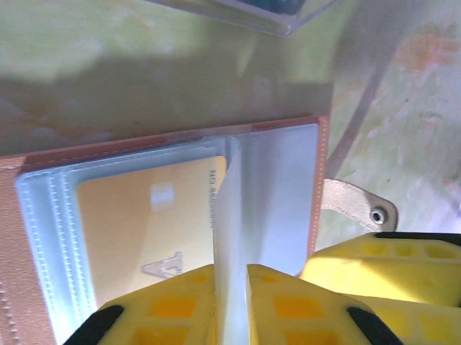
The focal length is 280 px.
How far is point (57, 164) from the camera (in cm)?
8.2
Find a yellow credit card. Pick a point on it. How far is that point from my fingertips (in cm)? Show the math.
Where the fingertips would meet: pixel (233, 260), depth ≈ 9.5 cm
Yellow credit card: pixel (144, 223), depth ≈ 9.9 cm
Ahead = object depth − fingertip depth = 9.9 − 9.5 = 0.4 cm
Right of the fingertips ≈ -3.1 cm
Down from the fingertips ≈ -1.2 cm
Straight-line distance = √(ahead² + right² + down²) = √(0.4² + (-3.1)² + (-1.2)²) = 3.3 cm
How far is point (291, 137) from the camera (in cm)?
13.9
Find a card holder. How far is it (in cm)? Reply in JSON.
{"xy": [277, 169], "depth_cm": 13.7}
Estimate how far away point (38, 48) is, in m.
0.077
